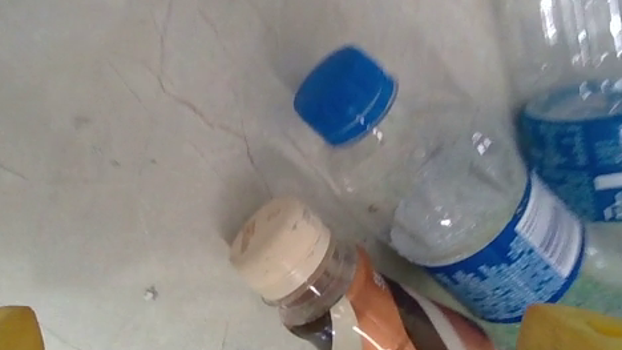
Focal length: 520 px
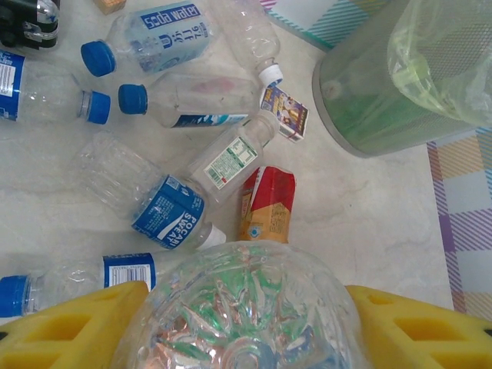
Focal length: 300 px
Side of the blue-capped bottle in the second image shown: left.
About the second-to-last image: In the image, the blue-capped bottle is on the right.
